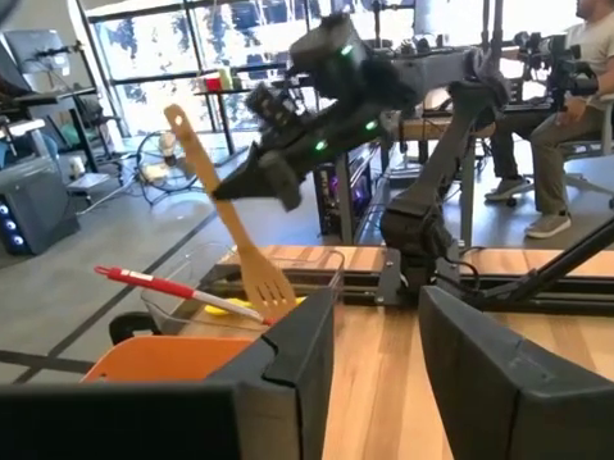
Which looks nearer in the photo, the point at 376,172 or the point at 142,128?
the point at 376,172

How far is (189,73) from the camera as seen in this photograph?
4.548 meters

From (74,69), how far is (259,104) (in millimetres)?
4619

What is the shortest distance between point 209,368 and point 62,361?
187.0cm

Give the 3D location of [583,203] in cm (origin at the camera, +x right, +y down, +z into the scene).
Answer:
(181.4, -17.7, 255.9)

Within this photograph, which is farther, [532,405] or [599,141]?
[599,141]

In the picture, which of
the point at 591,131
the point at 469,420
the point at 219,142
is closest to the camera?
the point at 469,420

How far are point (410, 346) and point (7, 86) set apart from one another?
4.092 m

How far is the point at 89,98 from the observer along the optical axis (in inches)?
173.12

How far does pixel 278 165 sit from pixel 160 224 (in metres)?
3.215

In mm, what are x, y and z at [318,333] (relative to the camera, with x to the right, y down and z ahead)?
(2, 19, 77)

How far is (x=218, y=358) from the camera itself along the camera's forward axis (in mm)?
507

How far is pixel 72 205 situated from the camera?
137.99 inches

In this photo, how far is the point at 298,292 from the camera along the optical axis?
0.682 meters

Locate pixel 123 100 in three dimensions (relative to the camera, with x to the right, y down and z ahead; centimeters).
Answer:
(-200.8, -142.8, 475.5)

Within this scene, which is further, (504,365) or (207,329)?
(207,329)

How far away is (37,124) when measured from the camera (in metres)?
3.526

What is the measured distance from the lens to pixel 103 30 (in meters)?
4.570

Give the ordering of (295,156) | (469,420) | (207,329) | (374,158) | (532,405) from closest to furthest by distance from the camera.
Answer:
(532,405), (469,420), (295,156), (207,329), (374,158)

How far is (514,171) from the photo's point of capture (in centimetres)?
282.4

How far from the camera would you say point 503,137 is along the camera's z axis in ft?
8.908

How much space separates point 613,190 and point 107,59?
4941 mm

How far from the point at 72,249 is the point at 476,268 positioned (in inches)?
127.88
